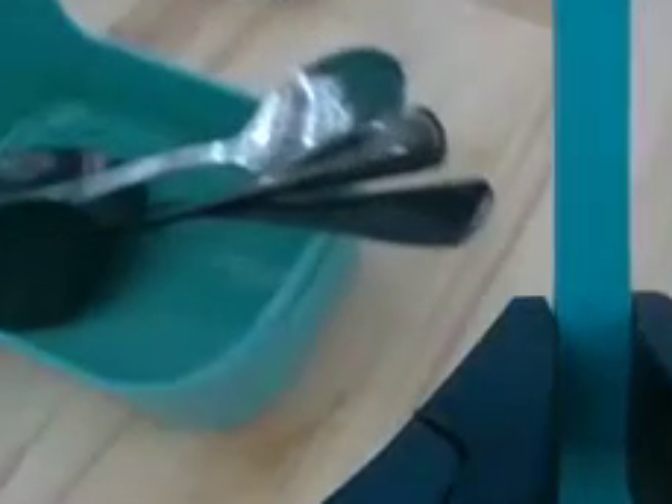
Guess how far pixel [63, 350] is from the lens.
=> about 311 mm
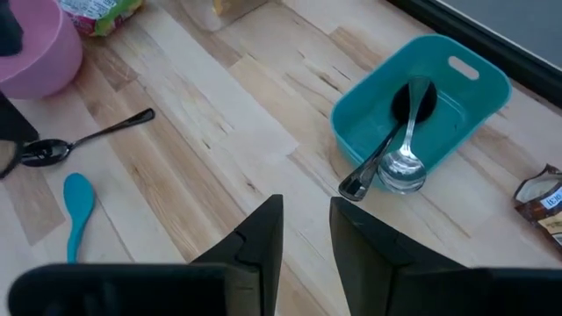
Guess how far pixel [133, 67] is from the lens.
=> about 401 mm
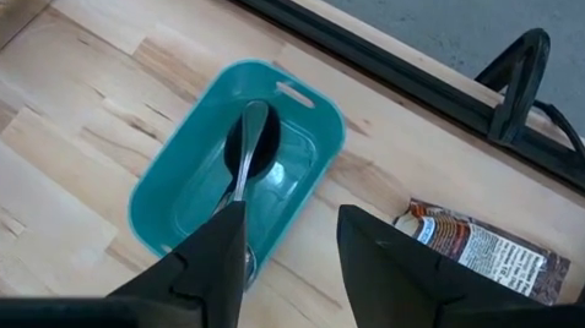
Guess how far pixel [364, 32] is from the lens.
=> about 353 mm
